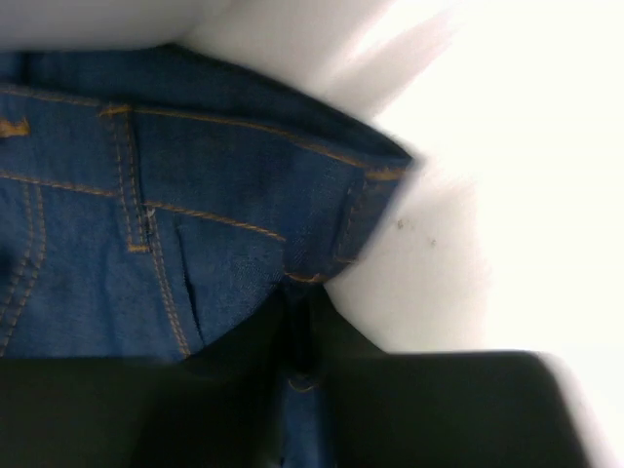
<question>Compare the depth of the spot at pixel x=201, y=46 and the spot at pixel x=489, y=362. Which is farther?
1: the spot at pixel x=489, y=362 2: the spot at pixel x=201, y=46</question>
<answer>2: the spot at pixel x=201, y=46</answer>
<question>Which sits further from the lens, the spot at pixel x=577, y=52 or the spot at pixel x=252, y=123?
1: the spot at pixel x=252, y=123 2: the spot at pixel x=577, y=52</question>
<answer>1: the spot at pixel x=252, y=123</answer>
<question>What depth does the camera see the spot at pixel x=45, y=96 at?
1: 150 millimetres 2: 71 millimetres 3: 49 millimetres 4: 103 millimetres</question>
<answer>1: 150 millimetres</answer>
